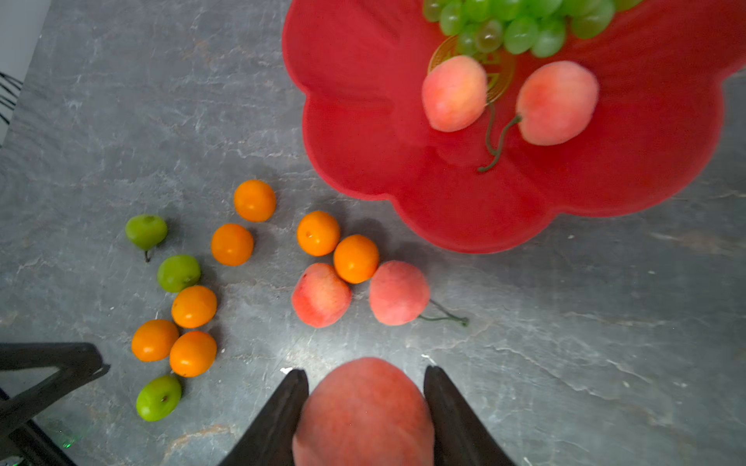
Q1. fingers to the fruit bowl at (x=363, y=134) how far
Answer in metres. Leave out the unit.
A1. 0.154

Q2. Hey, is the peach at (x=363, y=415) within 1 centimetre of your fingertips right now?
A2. Nope.

